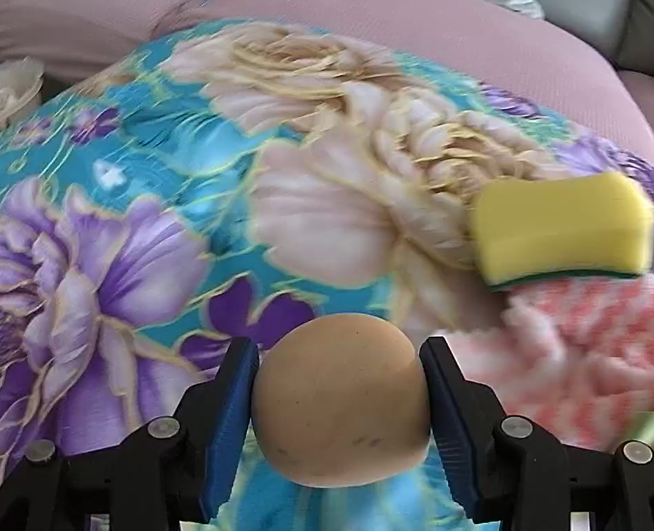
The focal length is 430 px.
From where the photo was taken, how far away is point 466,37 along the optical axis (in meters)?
0.486

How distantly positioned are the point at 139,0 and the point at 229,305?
64.1 centimetres

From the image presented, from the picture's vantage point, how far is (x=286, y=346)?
0.110m

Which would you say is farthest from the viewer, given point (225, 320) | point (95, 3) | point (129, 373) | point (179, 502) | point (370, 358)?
point (95, 3)

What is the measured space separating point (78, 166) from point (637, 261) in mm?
314

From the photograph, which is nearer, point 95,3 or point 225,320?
point 225,320

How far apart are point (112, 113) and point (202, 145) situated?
0.278 feet

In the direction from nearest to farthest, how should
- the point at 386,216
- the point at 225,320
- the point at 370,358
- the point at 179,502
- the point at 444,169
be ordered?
the point at 179,502, the point at 370,358, the point at 225,320, the point at 386,216, the point at 444,169

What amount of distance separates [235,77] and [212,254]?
0.177 meters

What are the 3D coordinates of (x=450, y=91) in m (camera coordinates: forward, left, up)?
(0.356, -0.114, 0.159)

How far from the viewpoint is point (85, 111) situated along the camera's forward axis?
263 mm

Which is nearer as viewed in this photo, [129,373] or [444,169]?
[129,373]

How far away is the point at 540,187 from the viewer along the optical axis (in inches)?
8.20

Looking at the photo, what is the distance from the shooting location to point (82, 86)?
0.290 metres

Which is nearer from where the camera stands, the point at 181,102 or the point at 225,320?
the point at 225,320

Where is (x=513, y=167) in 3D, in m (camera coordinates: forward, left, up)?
(0.297, -0.143, 0.073)

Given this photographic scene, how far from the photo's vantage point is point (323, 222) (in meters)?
0.231

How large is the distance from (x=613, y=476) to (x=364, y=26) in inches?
20.45

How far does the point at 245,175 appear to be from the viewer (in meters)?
0.245

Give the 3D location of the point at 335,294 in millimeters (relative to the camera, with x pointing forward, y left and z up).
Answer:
(204, -4, -14)

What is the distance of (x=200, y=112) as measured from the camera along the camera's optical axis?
0.270 metres

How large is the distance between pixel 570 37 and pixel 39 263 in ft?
3.018

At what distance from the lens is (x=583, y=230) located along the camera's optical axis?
17.0 cm
